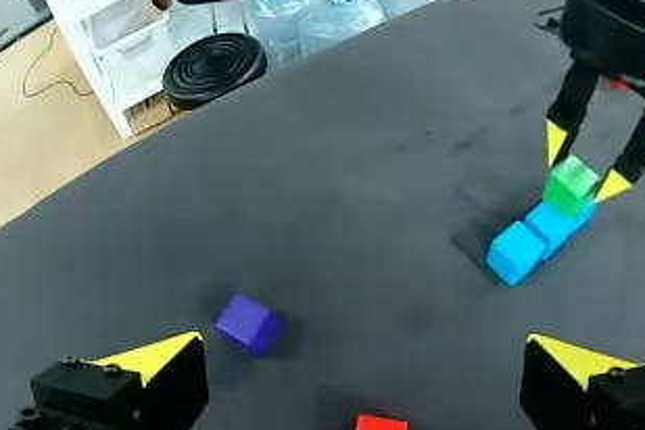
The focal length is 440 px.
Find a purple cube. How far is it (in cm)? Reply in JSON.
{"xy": [247, 322], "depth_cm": 27.8}
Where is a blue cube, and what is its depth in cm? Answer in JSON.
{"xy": [516, 253], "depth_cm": 29.6}
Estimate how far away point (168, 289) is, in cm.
32.7
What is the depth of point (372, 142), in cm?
40.9
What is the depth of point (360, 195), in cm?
37.3
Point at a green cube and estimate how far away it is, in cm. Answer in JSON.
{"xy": [572, 180], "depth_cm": 29.4}
